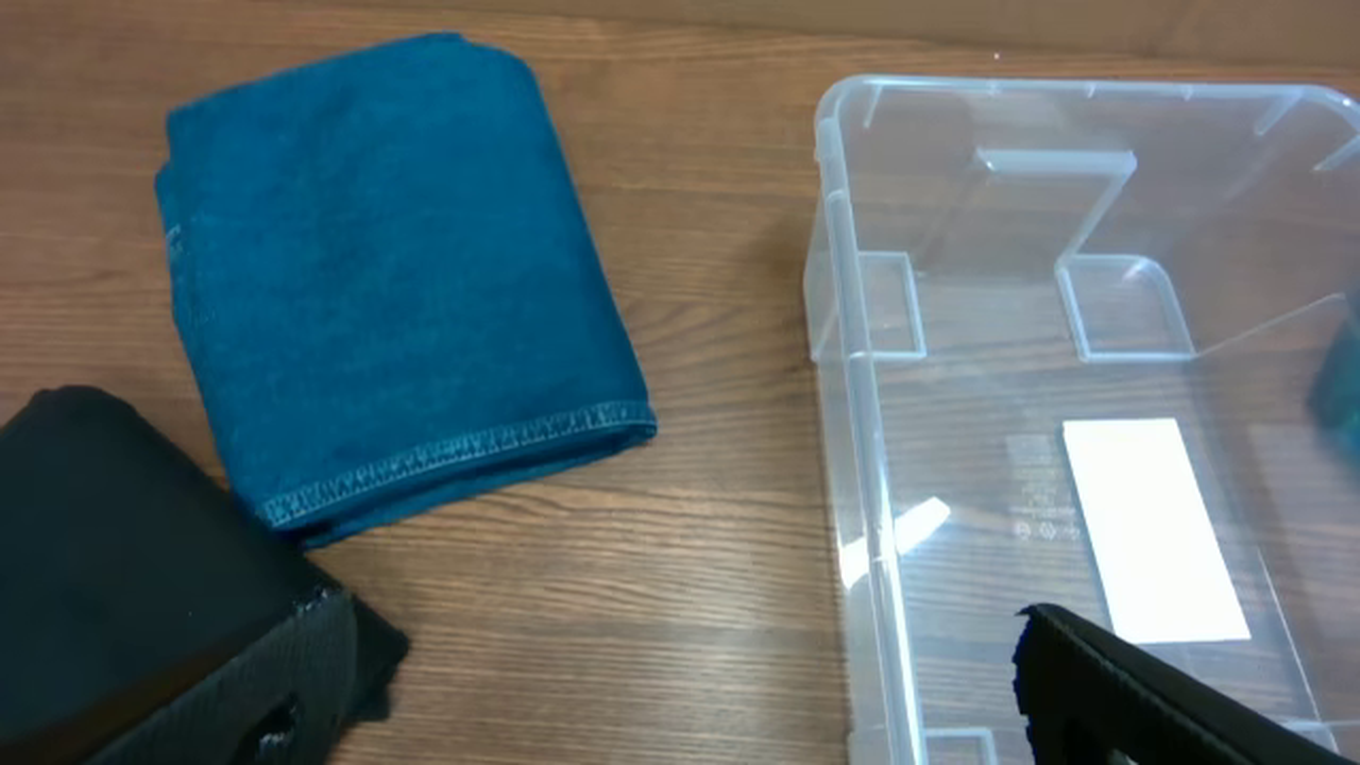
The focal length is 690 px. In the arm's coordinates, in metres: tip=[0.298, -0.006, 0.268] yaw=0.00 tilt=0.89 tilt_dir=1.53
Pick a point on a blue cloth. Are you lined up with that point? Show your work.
Blue cloth: at (404, 336)
Spot straight below the gripper: (650, 683)
Error right in the picture ≈ -0.133 m
Error up in the picture ≈ 0.162 m
Picture right, in the arm's axes = (cos(yaw), sin(yaw)) = (cos(0.00), sin(0.00)) = (1.000, 0.000)
Picture up, in the arm's axes = (-sin(yaw), cos(yaw)) = (0.000, 1.000)
Move = error right × picture right + error up × picture up = -0.133 × (1.000, 0.000) + 0.162 × (0.000, 1.000) = (-0.133, 0.162) m
Target = tip + move = (0.298, -0.006) + (-0.133, 0.162) = (0.165, 0.156) m
Length of the move = √((-0.133)² + 0.162²) = 0.210 m
Lined up (within 0.02 m)? 0.210 ≥ 0.02, so no
